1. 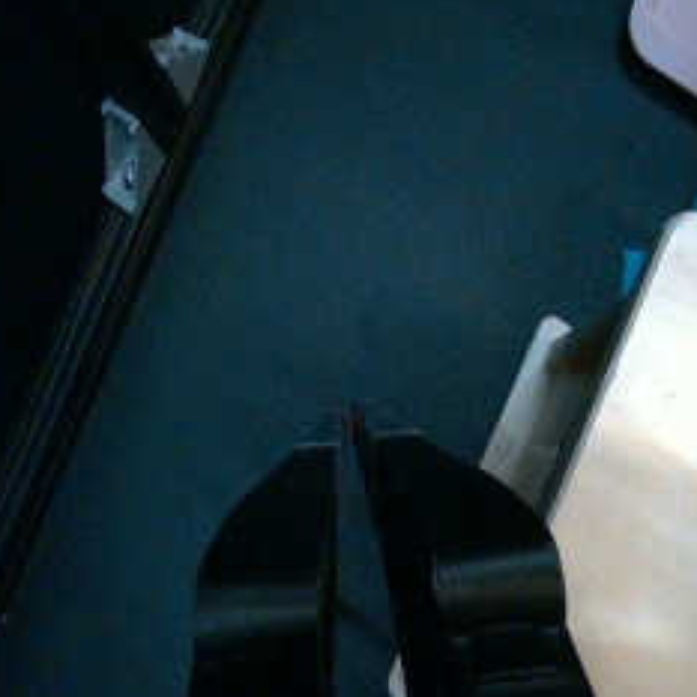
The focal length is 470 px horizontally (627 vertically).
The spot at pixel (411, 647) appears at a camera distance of 4.0 inches.
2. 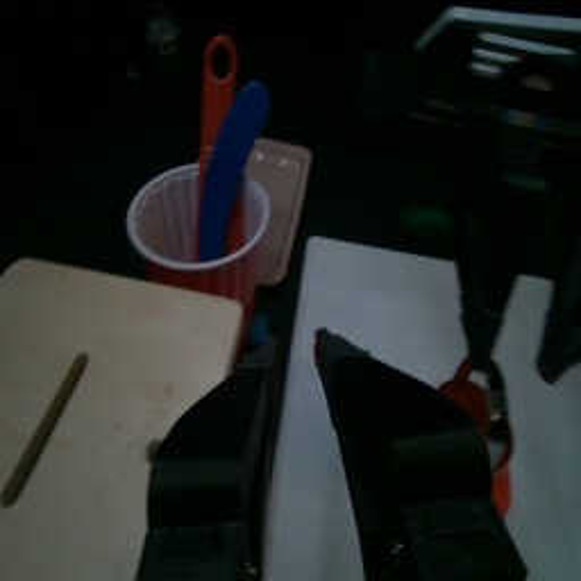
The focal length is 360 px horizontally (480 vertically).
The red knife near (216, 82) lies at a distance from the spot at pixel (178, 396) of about 7.3 inches.
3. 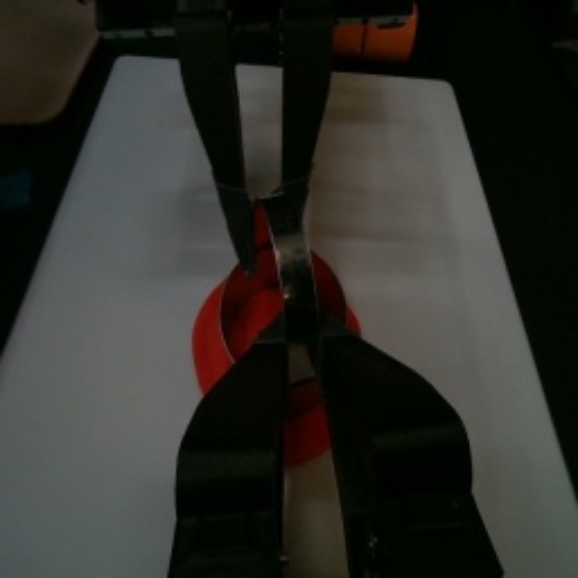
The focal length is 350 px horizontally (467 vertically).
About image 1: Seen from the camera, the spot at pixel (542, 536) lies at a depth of 2.9 inches.
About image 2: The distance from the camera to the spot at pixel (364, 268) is 15.3 inches.
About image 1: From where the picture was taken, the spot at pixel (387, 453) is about 4.3 inches away.
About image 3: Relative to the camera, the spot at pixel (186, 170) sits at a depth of 8.4 inches.
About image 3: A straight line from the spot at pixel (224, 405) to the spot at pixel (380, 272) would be 4.9 inches long.
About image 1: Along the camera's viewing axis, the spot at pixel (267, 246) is 10.8 inches out.
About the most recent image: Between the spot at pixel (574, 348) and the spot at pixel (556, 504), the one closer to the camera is the spot at pixel (556, 504).
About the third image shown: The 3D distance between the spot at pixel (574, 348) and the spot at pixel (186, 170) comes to 8.9 inches.
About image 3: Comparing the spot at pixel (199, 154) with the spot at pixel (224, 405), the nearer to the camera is the spot at pixel (224, 405).
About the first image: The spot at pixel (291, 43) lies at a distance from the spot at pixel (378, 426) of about 9.0 inches.
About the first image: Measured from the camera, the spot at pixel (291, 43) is 11.2 inches away.
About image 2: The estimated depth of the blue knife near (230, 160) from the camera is 10.7 inches.
